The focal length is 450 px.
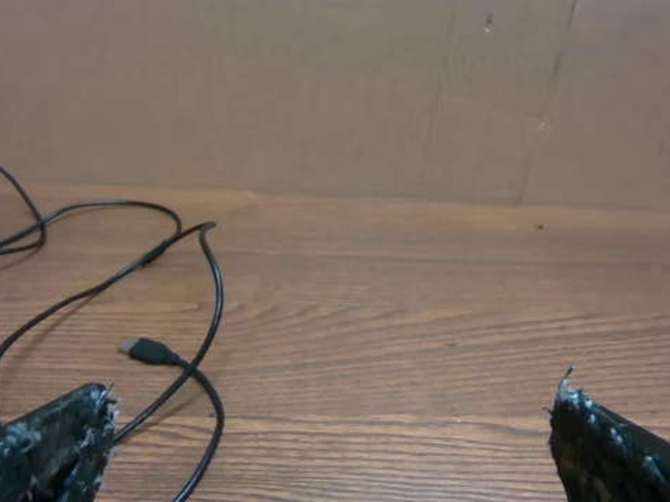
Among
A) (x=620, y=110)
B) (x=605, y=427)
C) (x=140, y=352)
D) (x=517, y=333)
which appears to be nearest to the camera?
(x=605, y=427)

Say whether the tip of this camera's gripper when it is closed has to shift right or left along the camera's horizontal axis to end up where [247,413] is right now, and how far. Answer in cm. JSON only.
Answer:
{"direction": "left", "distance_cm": 5.7}

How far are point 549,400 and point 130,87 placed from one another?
55.7 cm

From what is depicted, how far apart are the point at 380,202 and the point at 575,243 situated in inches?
9.74

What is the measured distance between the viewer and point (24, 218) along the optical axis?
0.51 meters

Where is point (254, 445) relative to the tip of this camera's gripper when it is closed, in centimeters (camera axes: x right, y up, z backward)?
(-4.9, -8.6, -18.3)

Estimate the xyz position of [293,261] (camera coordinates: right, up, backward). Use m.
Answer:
(-0.042, -0.011, -0.469)

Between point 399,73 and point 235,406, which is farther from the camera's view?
point 399,73

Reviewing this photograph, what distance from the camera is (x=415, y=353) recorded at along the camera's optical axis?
1.182 feet

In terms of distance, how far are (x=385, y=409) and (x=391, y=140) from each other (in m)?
0.39

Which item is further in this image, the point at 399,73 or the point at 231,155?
the point at 231,155

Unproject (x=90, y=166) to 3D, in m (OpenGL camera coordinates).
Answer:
(-0.322, 0.111, -0.596)

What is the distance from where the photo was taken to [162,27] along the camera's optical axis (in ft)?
1.72

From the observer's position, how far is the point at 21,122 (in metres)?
0.57

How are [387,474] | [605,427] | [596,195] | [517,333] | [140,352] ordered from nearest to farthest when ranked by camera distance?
[605,427] < [387,474] < [140,352] < [517,333] < [596,195]

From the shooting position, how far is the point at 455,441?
291 mm

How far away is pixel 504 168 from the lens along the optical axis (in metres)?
0.62

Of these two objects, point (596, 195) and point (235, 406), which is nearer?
point (235, 406)

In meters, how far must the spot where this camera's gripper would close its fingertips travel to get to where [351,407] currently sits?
0.23

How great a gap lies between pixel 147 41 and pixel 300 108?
0.633 feet

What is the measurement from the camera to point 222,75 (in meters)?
0.55

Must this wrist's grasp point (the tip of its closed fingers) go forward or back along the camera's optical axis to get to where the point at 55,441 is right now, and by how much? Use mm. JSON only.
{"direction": "back", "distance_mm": 19}

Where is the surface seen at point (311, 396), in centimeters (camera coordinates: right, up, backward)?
(-1.6, -10.1, -31.5)

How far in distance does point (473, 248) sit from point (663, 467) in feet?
1.53

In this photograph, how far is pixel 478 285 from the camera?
0.45m

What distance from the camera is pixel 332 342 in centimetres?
36.6

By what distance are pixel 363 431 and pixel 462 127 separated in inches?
17.14
